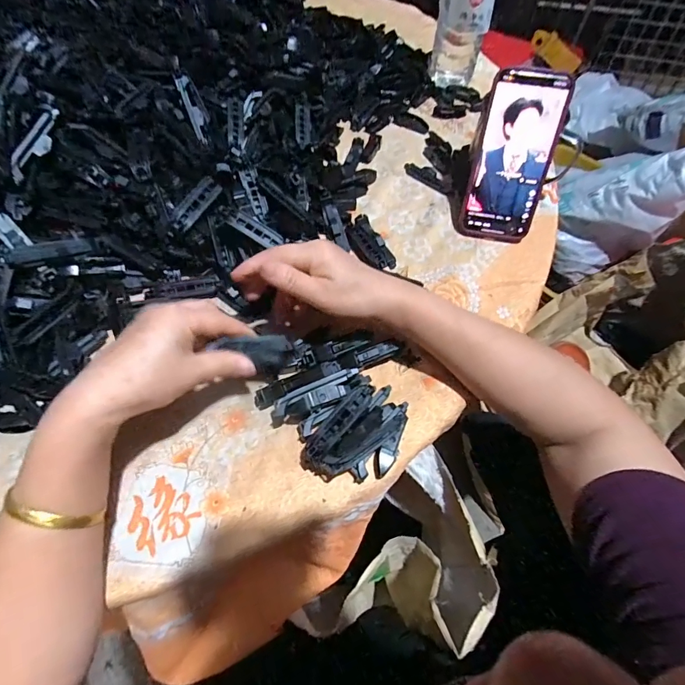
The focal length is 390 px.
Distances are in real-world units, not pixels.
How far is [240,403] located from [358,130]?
1.358 ft

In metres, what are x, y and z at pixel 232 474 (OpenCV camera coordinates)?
(-0.089, 0.107, 0.314)

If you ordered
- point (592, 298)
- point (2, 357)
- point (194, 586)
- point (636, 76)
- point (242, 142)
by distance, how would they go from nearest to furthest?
point (194, 586)
point (2, 357)
point (242, 142)
point (592, 298)
point (636, 76)

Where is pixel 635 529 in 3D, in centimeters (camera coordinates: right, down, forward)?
(19.5, 12.4, 25.7)

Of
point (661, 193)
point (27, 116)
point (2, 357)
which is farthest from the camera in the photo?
point (661, 193)

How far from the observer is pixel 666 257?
635 mm

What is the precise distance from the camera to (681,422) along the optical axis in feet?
2.209

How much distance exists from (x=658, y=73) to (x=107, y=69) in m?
1.739

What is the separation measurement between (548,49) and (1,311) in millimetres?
1981

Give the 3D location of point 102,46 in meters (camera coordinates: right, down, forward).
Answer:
(-0.281, -0.347, 0.454)

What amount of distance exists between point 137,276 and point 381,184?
30.1 centimetres

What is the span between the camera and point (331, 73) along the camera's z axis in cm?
54.1

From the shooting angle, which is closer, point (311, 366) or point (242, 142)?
point (311, 366)

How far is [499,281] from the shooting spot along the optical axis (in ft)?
1.373

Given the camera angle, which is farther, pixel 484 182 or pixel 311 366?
pixel 484 182

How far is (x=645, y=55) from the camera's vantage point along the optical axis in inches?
52.30

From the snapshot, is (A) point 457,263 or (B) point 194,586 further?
(A) point 457,263

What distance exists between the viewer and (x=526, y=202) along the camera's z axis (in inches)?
16.64

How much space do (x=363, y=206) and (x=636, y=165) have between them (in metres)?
0.671

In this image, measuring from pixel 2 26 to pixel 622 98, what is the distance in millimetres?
1597

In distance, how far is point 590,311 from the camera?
2.141ft

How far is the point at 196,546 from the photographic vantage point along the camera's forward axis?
0.286 m

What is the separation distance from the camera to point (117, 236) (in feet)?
1.236
